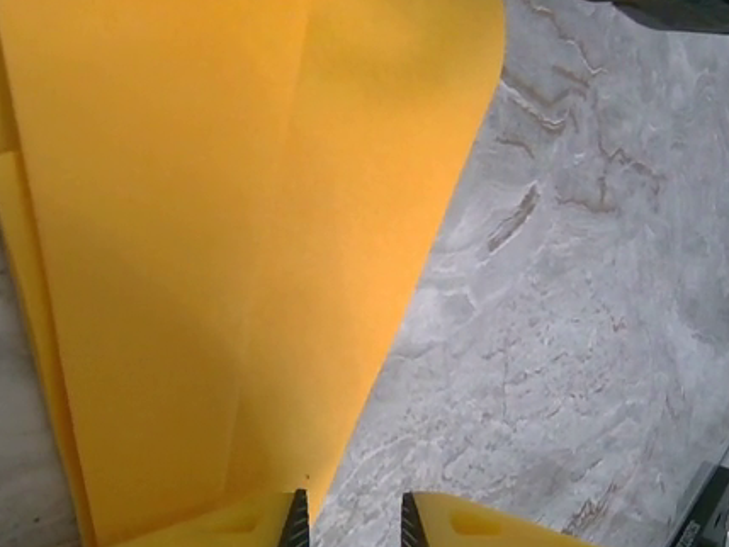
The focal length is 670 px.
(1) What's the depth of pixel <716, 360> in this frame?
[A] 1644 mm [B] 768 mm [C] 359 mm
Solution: C
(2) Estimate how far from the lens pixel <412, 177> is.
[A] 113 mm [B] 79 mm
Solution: A
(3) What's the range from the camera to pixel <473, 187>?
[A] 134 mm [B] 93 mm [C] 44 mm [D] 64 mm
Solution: A
